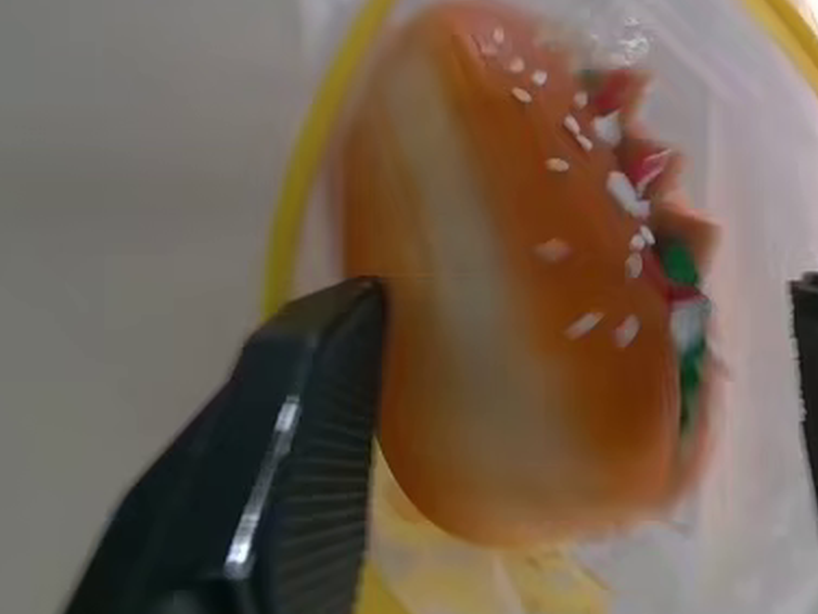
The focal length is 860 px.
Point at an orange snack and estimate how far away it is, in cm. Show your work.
Pixel: (493, 202)
Opposite edges: (480, 1), (585, 533)
Apparent span = √((585 − 480)² + (533 − 1)²) = 542 px
Physical span ≈ 6.9 cm
Depth = focal length × physical span ÷ apparent span = 860 × 6.9 ÷ 542 = 10.9 cm
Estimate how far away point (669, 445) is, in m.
0.102
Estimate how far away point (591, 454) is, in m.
0.099
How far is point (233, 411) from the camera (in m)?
0.069
